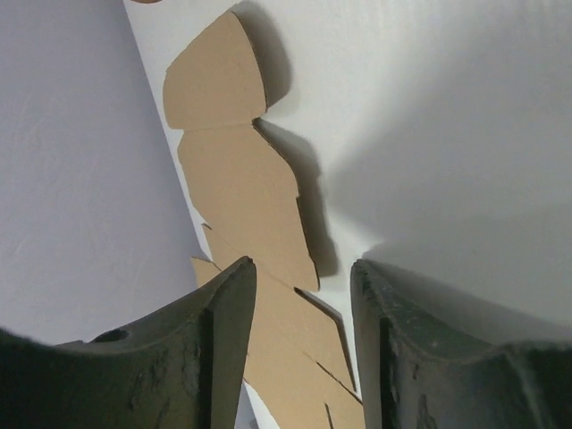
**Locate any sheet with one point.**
(244, 188)

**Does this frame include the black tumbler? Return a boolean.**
False

